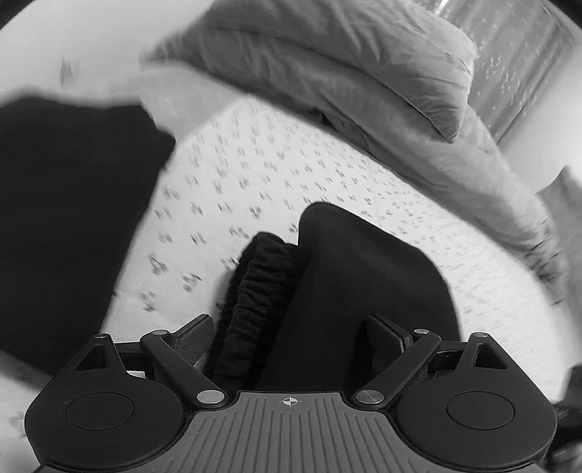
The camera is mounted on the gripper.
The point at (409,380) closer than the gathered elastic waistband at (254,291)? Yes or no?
Yes
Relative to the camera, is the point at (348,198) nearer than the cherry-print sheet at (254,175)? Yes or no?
No
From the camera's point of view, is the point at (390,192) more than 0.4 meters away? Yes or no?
Yes
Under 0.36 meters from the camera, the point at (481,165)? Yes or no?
No
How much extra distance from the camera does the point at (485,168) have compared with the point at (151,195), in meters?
0.37
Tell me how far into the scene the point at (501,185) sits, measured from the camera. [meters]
0.59
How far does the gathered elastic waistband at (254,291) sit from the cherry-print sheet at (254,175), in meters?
0.20
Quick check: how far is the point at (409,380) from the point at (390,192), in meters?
0.47
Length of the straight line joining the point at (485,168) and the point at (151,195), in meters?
0.76
